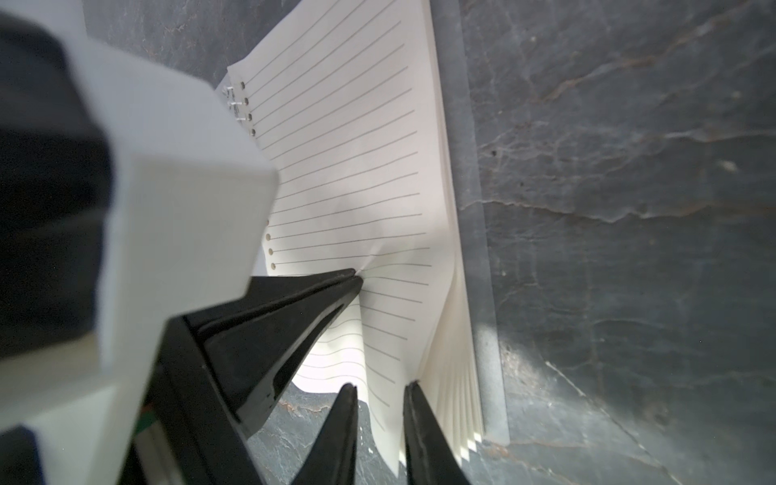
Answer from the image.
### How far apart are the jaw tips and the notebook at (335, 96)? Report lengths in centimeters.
13.1 cm.

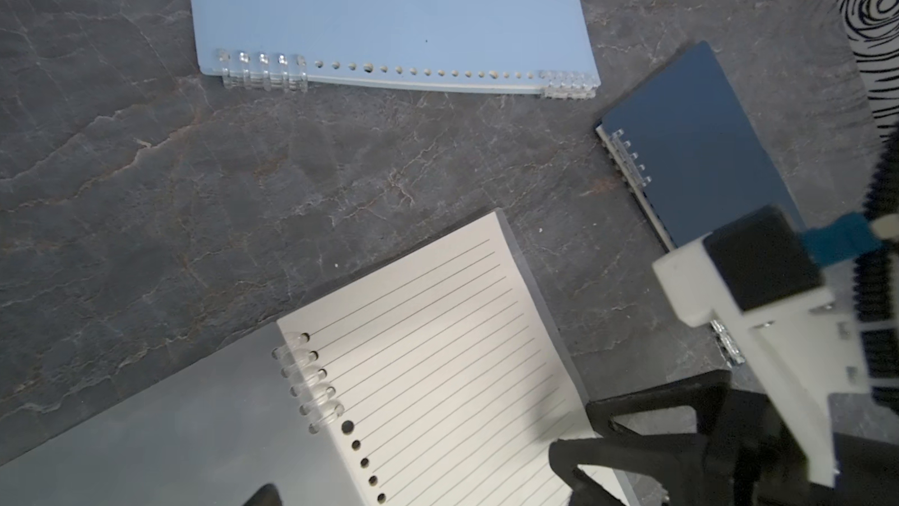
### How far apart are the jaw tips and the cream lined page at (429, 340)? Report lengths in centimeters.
12.4 cm.

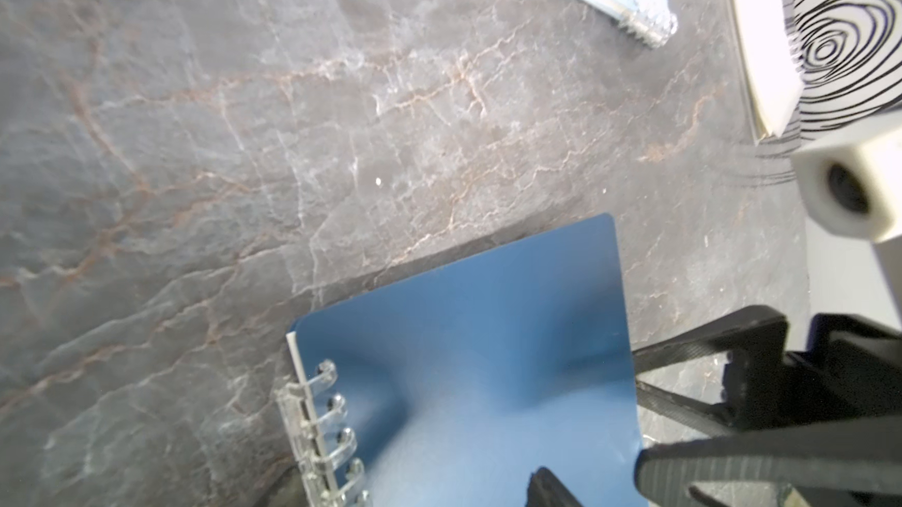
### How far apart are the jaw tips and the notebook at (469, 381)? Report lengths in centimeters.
4.1 cm.

